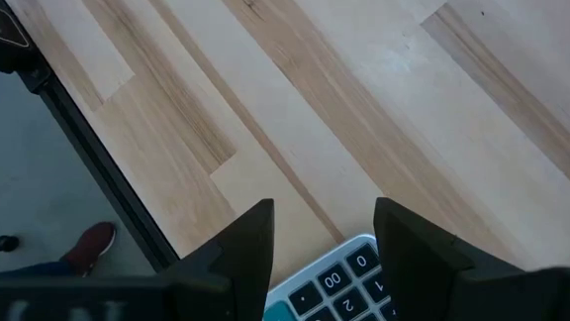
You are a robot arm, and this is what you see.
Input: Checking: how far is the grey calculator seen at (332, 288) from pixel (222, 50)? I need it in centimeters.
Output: ~18.0 cm
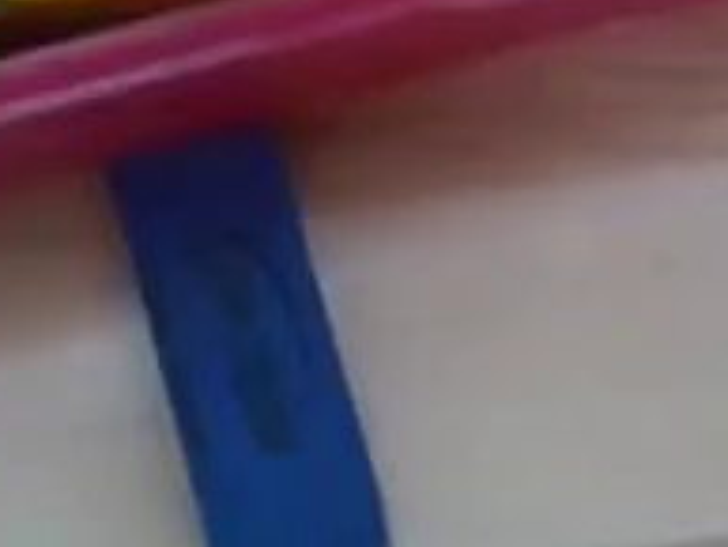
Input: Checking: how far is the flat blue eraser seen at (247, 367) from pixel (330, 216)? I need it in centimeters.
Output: ~2.1 cm
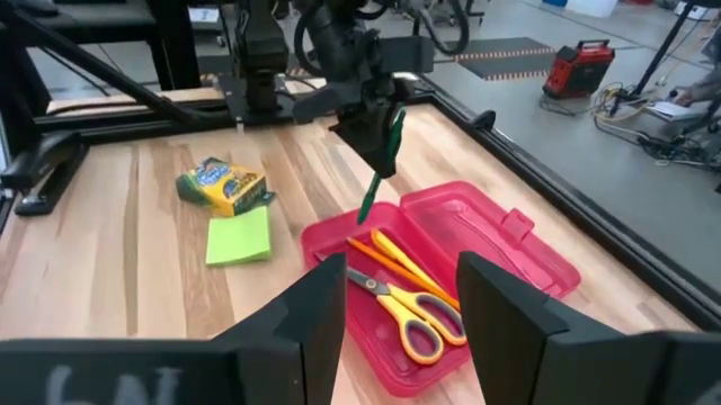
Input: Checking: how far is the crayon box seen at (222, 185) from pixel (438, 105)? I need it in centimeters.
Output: ~51.6 cm
